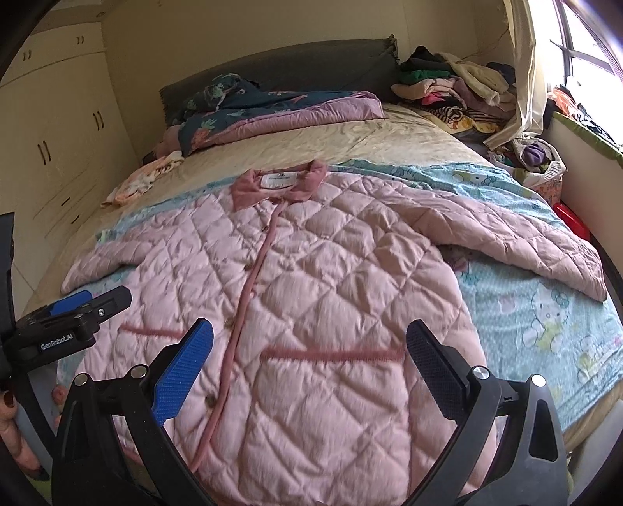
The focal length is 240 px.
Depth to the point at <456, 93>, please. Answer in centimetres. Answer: 108.4 cm
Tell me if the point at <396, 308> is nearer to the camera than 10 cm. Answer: no
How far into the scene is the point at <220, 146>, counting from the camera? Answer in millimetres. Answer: 1184 mm
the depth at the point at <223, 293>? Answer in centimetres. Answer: 30.6 cm
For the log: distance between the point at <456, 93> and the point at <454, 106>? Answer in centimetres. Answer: 10.0 cm
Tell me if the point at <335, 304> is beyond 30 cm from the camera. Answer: no
